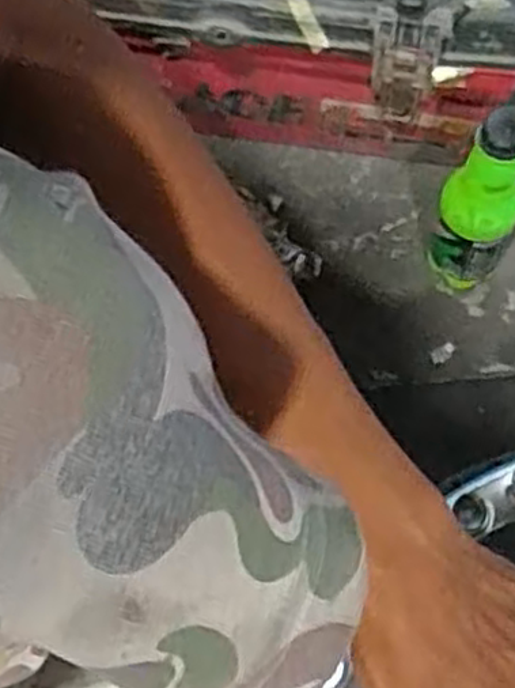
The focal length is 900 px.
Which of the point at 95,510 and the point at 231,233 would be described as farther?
the point at 231,233

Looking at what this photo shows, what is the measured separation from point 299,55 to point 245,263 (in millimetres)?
346

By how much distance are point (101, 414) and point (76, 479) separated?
13 mm

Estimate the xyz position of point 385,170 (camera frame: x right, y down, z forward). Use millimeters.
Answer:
(108, -147, 756)

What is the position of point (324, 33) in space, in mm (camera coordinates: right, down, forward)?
(44, -207, 590)

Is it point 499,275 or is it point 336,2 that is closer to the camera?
point 336,2

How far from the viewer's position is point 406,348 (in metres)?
0.699

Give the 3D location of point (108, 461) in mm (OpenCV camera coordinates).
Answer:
(-28, 22, 172)

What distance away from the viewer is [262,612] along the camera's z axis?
0.633 feet

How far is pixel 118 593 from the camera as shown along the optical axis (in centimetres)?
17.4

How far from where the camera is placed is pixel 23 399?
16.0 cm

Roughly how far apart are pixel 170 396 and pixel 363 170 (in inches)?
23.84

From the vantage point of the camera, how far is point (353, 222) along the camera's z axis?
2.442 ft

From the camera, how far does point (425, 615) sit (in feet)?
1.022

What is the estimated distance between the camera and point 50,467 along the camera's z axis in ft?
0.539

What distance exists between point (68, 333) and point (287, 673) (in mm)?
89

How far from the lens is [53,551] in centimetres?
16.6

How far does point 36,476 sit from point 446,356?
56.6 centimetres

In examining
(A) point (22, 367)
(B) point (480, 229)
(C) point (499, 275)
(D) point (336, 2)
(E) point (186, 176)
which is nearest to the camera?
(A) point (22, 367)

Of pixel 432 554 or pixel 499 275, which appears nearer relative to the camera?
pixel 432 554

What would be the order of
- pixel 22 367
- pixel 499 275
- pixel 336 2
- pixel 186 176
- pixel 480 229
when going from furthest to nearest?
pixel 499 275 → pixel 480 229 → pixel 336 2 → pixel 186 176 → pixel 22 367

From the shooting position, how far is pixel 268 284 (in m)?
0.322
